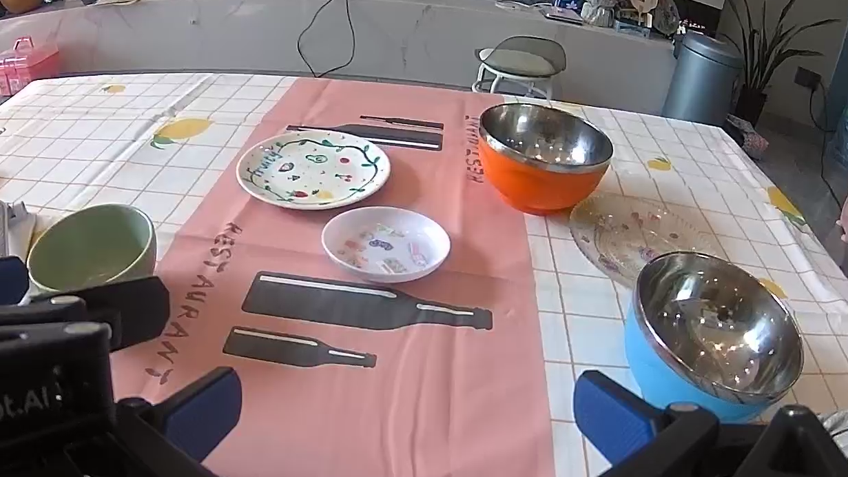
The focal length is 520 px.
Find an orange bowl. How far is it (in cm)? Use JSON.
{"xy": [545, 165], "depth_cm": 41.2}
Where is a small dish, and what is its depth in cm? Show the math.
Position in the image: (385, 242)
Edges: (322, 245), (450, 245)
Apparent size = 450 - 322 = 128 px
Actual size: about 9.9 cm
Distance from the camera = focal length * actual size / apparent size = 520 * 9.9 / 128 = 40.2 cm
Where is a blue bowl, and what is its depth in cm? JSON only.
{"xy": [714, 331], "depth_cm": 29.1}
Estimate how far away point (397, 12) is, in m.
1.690
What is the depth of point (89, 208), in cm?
33.4
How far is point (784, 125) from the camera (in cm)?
197.2
